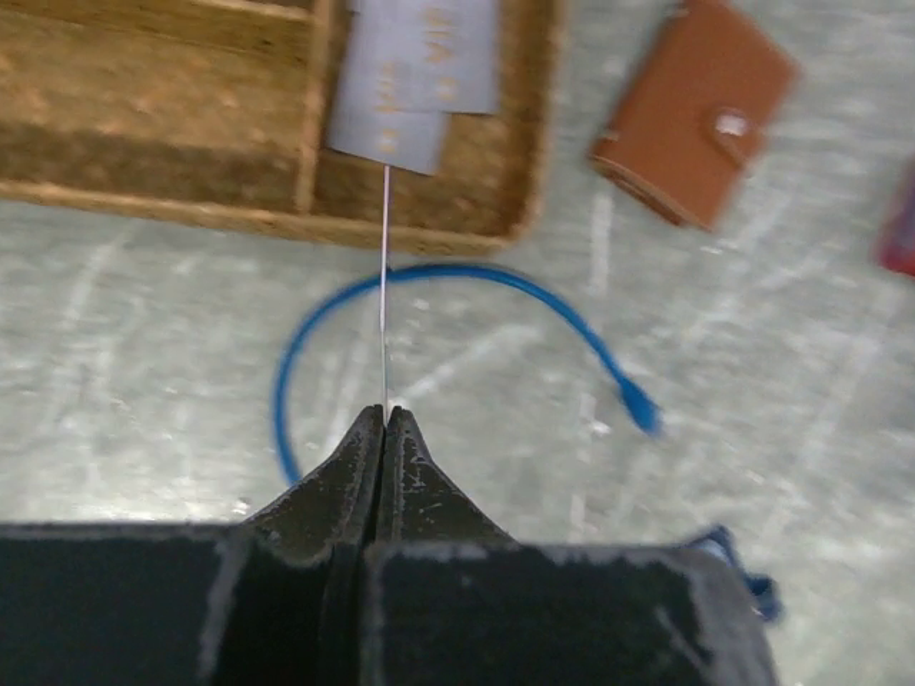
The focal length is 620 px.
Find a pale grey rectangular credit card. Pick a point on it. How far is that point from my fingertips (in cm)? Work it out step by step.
Where the fingertips would meet: at (390, 419), depth ≈ 14.9 cm
Pale grey rectangular credit card: at (445, 36), depth ≈ 31.1 cm
Forward = object depth - fingertip depth = 31.1 - 14.9 = 16.2 cm
Right of the fingertips ≈ 2.1 cm
Down from the fingertips ≈ -17.4 cm
Straight-line distance = sqrt(forward^2 + right^2 + down^2) = sqrt(16.2^2 + 2.1^2 + (-17.4)^2) = 23.9 cm
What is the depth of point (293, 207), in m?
0.314
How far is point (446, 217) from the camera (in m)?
0.326
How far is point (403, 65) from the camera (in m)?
0.310
